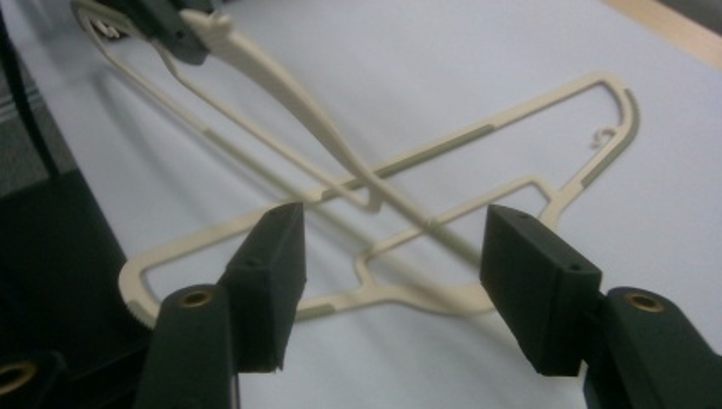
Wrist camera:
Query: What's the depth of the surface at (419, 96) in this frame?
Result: about 31.1 centimeters
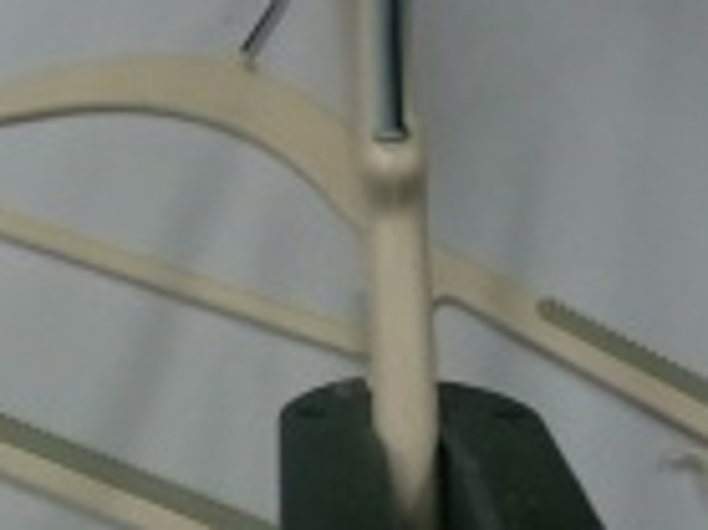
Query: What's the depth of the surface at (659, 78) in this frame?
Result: about 30.2 centimeters
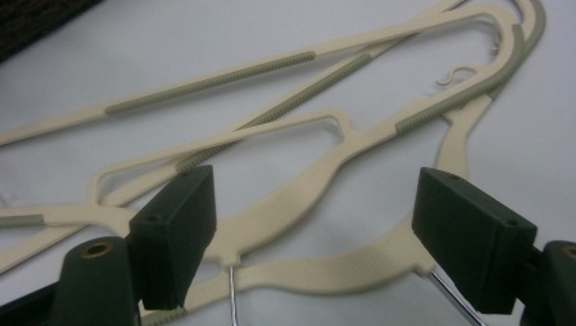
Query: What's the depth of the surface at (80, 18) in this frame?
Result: about 28.8 centimeters
